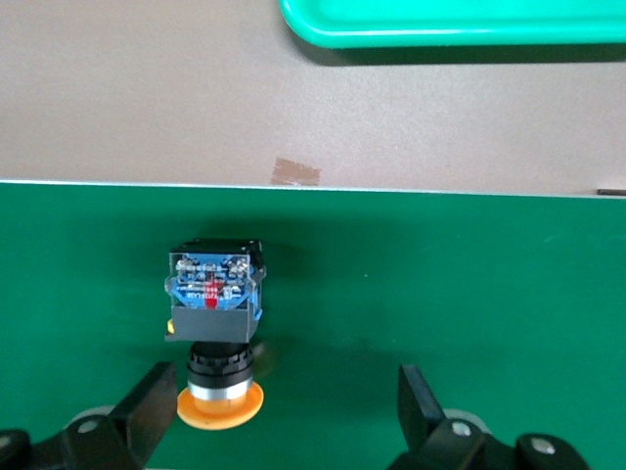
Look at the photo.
Quick one: depth of the button at (215, 312)?
Options: 66.5cm | 15.1cm | 7.2cm | 31.7cm
15.1cm
Using depth, how far is the spot at pixel (130, 399) from the button at (215, 312)?
Options: 4.2cm | 1.1cm | 2.1cm
4.2cm
Say how much deeper the spot at pixel (9, 191) sits than the spot at pixel (130, 399).
Options: 5.2cm | 7.7cm
5.2cm
what is distance of the spot at pixel (277, 300) to the camera
Options: 8.5cm | 17.8cm | 37.4cm
17.8cm
